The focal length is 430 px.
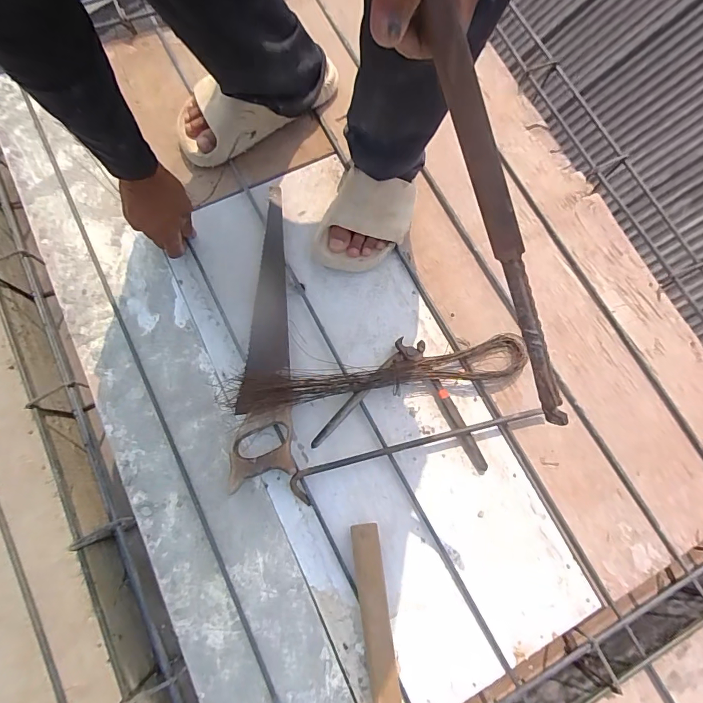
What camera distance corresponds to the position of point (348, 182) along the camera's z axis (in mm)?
658

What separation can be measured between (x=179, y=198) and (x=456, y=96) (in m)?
0.443

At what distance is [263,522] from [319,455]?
11.9 centimetres

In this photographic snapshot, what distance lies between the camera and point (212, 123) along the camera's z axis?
2.237 feet

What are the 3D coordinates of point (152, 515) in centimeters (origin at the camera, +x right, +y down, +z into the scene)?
(-27.2, 22.6, 58.6)

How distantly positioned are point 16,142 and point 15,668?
0.765 metres

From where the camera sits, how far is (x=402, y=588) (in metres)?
0.568

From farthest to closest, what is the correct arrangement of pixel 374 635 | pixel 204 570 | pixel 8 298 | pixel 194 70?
1. pixel 194 70
2. pixel 8 298
3. pixel 204 570
4. pixel 374 635

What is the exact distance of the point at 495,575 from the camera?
1.896ft

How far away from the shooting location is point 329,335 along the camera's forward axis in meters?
0.662

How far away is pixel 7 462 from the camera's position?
1.938 feet

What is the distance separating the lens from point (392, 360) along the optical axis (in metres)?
0.638

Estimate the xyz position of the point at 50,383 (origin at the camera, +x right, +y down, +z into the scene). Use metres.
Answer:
(-0.466, 0.052, 0.667)

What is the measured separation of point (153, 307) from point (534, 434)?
0.603m

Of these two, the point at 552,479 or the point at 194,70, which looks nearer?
the point at 552,479

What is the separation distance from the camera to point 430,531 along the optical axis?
0.591 metres

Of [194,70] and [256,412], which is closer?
[256,412]

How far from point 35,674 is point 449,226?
86.4 centimetres

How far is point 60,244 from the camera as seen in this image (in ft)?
2.191

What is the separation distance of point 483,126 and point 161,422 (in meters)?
0.546

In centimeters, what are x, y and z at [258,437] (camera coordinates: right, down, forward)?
(-13.3, 12.5, 61.4)

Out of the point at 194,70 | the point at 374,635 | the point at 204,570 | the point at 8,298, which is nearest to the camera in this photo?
the point at 374,635
